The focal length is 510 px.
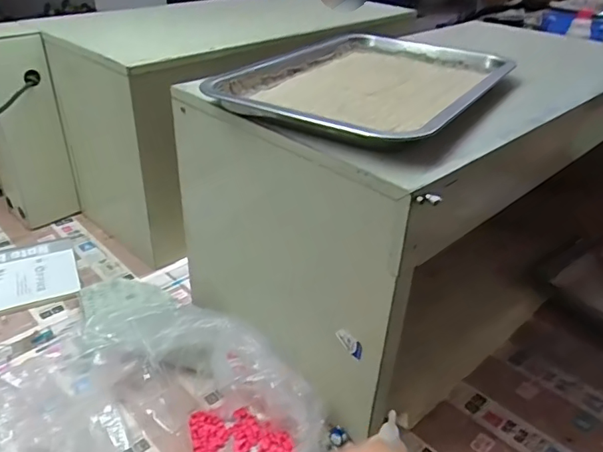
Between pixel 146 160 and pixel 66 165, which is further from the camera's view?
pixel 66 165

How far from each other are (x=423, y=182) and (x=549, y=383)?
33.0 cm

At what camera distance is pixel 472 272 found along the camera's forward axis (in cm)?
67.4

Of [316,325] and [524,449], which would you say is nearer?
[524,449]

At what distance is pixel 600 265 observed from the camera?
0.706 m

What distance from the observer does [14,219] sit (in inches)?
31.39

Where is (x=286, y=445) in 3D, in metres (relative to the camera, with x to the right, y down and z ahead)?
(-0.014, 0.202, 0.470)

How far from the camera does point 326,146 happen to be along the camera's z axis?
1.280ft

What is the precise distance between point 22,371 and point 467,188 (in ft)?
2.052

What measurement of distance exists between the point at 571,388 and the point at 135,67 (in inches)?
22.72

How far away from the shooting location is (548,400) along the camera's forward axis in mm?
525

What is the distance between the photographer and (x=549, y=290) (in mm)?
620

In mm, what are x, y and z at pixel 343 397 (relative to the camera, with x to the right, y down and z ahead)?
(51, 210, 626)

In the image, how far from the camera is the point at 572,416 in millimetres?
507

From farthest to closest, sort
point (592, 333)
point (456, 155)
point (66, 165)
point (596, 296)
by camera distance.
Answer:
point (66, 165)
point (596, 296)
point (592, 333)
point (456, 155)

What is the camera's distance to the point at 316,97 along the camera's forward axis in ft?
1.619

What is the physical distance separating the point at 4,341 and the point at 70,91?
36.0cm

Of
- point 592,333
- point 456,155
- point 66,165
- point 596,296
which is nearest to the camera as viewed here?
point 456,155

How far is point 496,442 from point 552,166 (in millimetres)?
435

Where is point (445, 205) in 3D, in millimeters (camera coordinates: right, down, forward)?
(215, -31, 769)

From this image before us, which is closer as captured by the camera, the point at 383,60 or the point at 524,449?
the point at 524,449

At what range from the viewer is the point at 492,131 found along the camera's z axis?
0.430m

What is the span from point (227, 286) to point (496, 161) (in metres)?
0.438
